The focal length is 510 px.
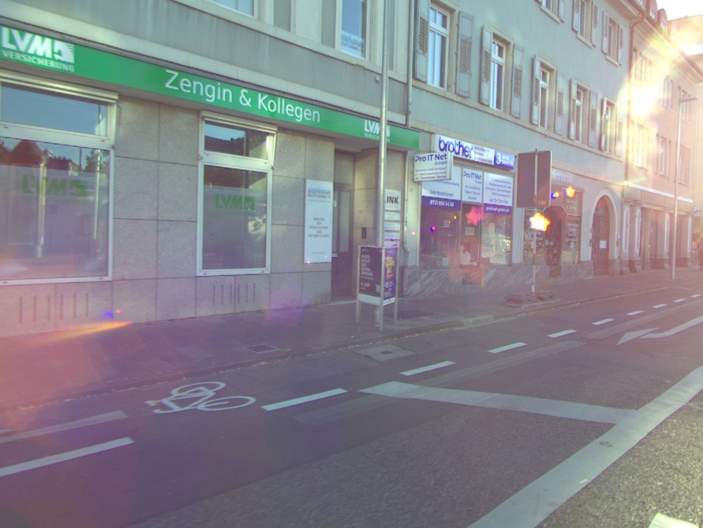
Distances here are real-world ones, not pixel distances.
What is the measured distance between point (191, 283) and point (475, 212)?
35.7 feet

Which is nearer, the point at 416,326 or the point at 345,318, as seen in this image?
the point at 416,326

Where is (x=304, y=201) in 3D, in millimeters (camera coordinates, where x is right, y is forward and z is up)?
(-900, 9756, 1151)

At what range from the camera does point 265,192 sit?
9.24 m

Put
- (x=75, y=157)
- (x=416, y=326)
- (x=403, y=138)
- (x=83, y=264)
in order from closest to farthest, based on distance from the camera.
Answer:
(x=83, y=264), (x=416, y=326), (x=75, y=157), (x=403, y=138)

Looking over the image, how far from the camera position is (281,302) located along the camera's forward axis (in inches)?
375

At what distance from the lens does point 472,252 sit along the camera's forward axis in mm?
16233

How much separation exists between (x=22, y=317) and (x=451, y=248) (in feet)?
39.0

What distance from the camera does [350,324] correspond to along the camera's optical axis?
26.5ft

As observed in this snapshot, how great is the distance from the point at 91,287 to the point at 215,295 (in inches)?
77.6

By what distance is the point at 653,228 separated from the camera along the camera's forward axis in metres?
25.8

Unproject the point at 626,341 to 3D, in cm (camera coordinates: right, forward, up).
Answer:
(439, 827, -119)

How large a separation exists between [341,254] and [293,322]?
3607 millimetres

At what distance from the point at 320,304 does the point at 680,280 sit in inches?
621

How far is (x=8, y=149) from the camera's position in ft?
41.2

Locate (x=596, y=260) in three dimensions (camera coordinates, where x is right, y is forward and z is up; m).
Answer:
(10.00, 20.97, 0.13)

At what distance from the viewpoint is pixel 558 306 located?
11.6 meters

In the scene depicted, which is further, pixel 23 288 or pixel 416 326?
pixel 416 326

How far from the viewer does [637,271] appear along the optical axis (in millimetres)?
22692

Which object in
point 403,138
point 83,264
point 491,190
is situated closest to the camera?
point 83,264

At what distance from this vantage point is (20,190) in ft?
21.2

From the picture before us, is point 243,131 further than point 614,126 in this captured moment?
No

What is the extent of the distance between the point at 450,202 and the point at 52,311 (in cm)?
944
